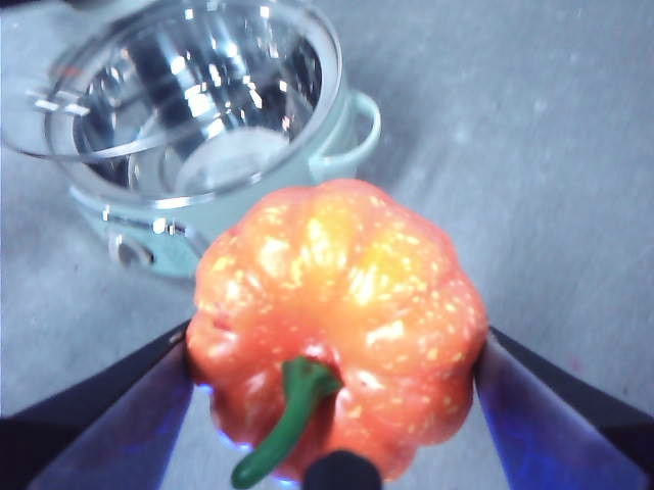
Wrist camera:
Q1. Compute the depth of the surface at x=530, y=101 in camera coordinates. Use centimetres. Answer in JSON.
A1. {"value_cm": 49.9}

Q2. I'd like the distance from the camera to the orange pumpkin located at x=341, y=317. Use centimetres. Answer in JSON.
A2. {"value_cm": 9.9}

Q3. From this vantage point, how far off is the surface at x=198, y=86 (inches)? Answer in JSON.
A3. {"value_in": 18.7}

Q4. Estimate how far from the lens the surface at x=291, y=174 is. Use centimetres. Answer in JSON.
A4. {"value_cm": 32.9}

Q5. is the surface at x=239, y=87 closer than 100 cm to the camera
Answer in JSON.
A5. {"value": true}

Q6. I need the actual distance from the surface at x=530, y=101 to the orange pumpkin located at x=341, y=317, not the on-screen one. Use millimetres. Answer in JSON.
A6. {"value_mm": 482}

